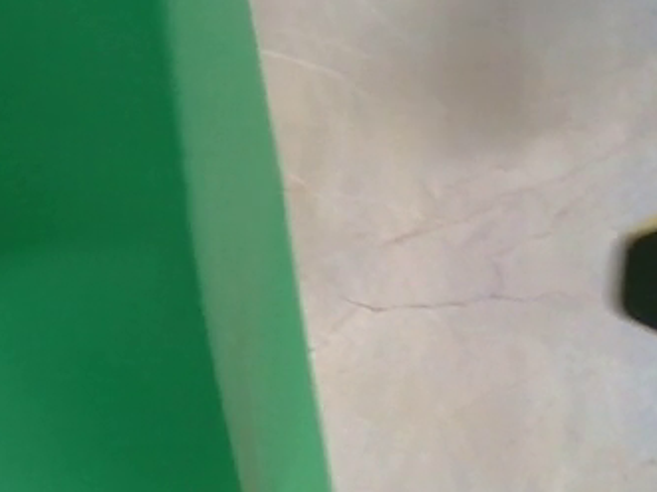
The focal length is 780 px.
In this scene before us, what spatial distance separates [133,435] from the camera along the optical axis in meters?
0.145

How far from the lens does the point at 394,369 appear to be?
0.676 ft

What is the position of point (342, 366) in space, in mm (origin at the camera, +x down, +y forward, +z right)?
(29, 191, 3)

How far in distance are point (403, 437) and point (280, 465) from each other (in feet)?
0.148

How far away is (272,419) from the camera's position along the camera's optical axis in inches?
6.98

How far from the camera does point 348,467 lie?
199 millimetres

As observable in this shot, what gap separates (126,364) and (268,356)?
0.040m

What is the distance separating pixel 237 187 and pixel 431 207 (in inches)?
2.62

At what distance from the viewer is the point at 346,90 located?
0.179m

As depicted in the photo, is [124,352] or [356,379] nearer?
[124,352]

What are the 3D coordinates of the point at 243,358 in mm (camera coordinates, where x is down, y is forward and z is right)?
(24, 167, -19)

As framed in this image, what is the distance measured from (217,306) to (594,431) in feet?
0.634

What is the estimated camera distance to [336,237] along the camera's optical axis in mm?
184

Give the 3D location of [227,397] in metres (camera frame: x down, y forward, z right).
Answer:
(0.032, 0.162, -0.021)

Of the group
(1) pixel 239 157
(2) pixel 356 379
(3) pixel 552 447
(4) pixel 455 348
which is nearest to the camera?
(1) pixel 239 157

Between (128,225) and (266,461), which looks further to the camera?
(266,461)

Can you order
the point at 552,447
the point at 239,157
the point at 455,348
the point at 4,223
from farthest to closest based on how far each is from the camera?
the point at 552,447 > the point at 455,348 > the point at 239,157 > the point at 4,223

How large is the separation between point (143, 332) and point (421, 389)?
97mm

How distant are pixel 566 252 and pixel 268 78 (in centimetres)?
14.0

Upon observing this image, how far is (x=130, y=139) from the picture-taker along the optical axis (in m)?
0.137

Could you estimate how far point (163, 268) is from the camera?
14.5cm

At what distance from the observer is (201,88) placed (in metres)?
0.149

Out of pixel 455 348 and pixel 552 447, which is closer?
pixel 455 348
